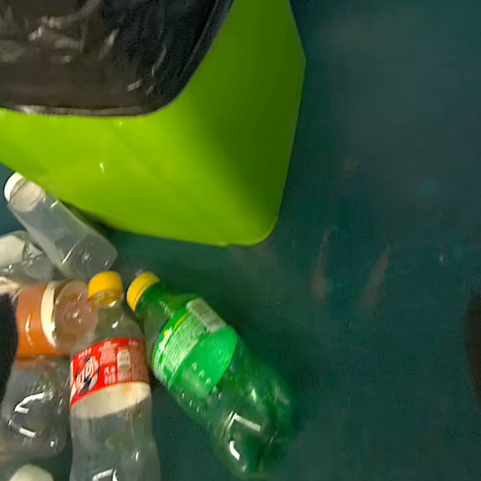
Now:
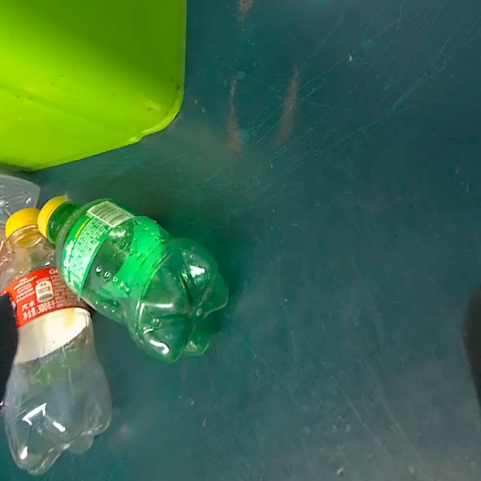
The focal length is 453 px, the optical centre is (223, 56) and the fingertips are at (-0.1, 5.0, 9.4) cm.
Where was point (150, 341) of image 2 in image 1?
[231, 453]
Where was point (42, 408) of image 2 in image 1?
[110, 474]
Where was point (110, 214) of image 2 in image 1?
[207, 315]
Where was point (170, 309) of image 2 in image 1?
[256, 431]
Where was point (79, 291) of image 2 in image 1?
[169, 379]
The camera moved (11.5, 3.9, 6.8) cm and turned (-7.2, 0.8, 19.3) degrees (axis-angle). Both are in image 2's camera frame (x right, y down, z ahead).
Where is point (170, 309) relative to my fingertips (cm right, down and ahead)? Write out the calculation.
Same point in image 1: (256, 431)
Lens distortion: small
Without the rotation = (256, 431) rotated by (7.2, -0.8, -19.3) degrees = (350, 317)
Shift in x = 350 − 170 = 180 px
Pixels from centre = 350 − 223 = 127 px
Depth = (focal length × move right − pixels from centre × move ahead) ÷ shift = (453 × 11.5 − 127 × 6.8) ÷ 180 = (5209.5 − 863.6) ÷ 180 = 4345.9 ÷ 180 = 24.1 cm
Right of the camera ≈ -2.8 cm
Down from the camera ≈ 12.6 cm
Offset = (right, down, depth) − fingertips = (-2.8, 12.6, 24.1) − (-0.1, 5.0, 9.4) = (-2.7, 7.6, 14.7) cm
Between the fingers? no
